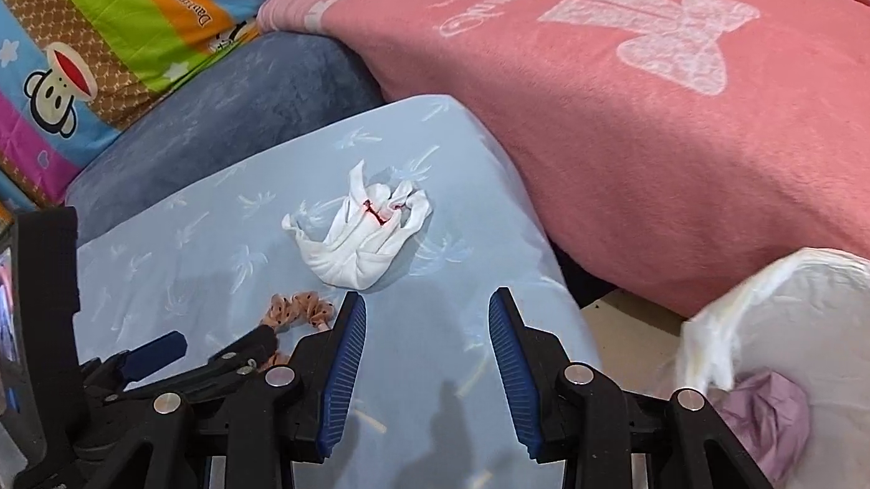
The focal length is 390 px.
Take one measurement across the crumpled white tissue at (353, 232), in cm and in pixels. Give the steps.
Physical size: about 10.1 cm
Opposite edges: (307, 266), (414, 188)
Size in pixels = sqrt((414 - 307)^2 + (266 - 188)^2) = 132 px
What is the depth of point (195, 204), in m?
0.40
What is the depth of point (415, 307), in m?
0.24
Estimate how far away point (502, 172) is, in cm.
31.2
